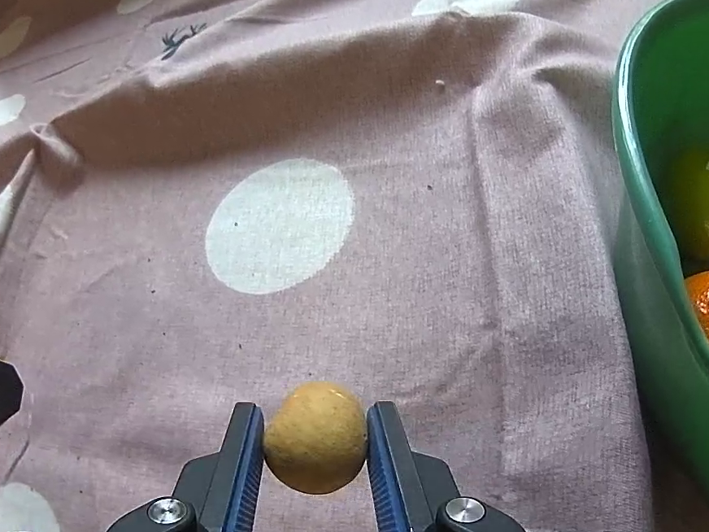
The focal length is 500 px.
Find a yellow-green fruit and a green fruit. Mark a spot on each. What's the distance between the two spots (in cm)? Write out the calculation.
Yellow-green fruit: pixel (317, 429), depth ~ 11.0 cm
Green fruit: pixel (701, 183), depth ~ 13.2 cm
Offset across the image ~ 14.7 cm
Depth offset = 13.2 - 11.0 = 2.2 cm
Total distance = sqrt(offset across the image**2 + depth offset**2) = sqrt(14.7**2 + 2.2**2) = 14.9 cm
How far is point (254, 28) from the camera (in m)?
0.277
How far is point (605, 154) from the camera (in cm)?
15.9
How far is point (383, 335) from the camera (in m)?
0.172
